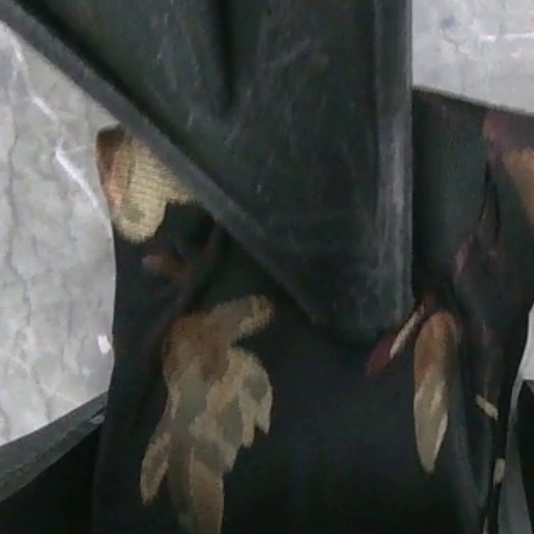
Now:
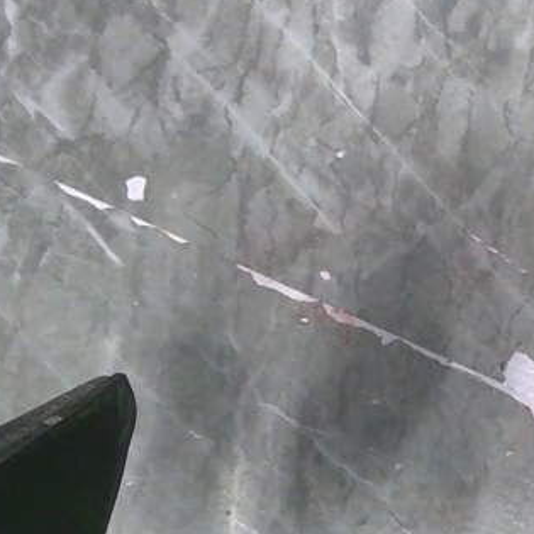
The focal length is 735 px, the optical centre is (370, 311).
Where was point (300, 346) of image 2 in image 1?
out of view
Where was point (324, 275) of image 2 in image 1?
out of view
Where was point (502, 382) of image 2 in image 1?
out of view
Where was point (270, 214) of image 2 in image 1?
out of view
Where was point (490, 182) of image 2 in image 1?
out of view
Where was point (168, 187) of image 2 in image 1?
out of view
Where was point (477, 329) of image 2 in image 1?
out of view
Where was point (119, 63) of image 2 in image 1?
out of view
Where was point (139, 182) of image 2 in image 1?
out of view
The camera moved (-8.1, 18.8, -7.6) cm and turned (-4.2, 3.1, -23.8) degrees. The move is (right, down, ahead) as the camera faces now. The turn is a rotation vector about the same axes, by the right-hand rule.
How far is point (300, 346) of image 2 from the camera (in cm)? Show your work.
In image 1: out of view, so can't triangulate
Estimated depth ≈ 21.3 cm
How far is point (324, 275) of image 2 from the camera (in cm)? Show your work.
In image 1: out of view, so can't triangulate
Estimated depth ≈ 21.5 cm
